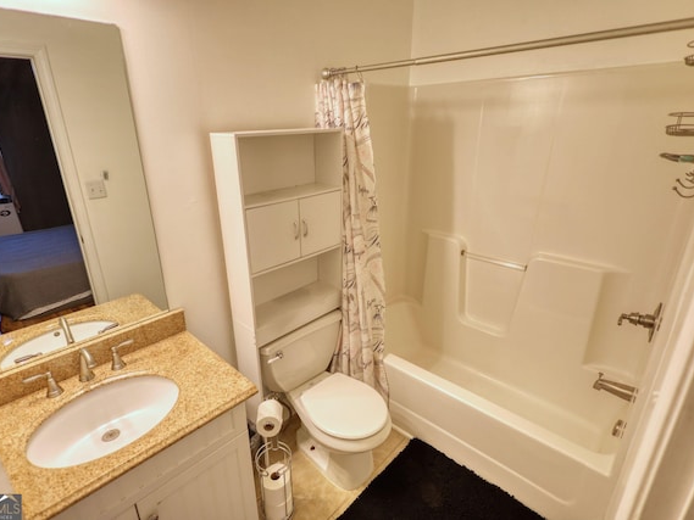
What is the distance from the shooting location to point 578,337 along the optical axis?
1947 millimetres

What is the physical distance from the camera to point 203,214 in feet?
4.85

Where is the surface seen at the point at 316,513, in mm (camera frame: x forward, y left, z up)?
(1618, 141, -1152)

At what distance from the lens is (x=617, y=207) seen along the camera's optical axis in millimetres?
1748

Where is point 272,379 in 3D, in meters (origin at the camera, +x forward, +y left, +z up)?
(1.67, 0.35, -0.56)

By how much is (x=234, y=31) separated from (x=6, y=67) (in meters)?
0.75

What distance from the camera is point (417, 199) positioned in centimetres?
247

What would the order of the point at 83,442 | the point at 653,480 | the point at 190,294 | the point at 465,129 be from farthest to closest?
1. the point at 465,129
2. the point at 190,294
3. the point at 83,442
4. the point at 653,480

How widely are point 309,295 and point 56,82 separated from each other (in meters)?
1.30

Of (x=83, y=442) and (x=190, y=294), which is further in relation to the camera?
(x=190, y=294)

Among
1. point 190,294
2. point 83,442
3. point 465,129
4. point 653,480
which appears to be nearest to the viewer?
point 653,480

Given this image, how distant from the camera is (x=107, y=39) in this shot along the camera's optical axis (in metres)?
1.13

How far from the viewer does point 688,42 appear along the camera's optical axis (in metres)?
1.48

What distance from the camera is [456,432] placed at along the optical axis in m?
1.81

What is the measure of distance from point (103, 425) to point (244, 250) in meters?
0.76

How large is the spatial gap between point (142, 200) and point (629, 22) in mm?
2152

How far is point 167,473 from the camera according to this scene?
1040mm

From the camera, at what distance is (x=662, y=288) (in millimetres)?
1711

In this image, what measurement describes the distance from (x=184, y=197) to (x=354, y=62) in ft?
3.71

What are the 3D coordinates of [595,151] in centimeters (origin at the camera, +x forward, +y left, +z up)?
(175, -119, 52)

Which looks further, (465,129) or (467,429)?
(465,129)

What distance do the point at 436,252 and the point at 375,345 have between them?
31.5 inches

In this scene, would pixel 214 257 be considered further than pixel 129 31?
Yes
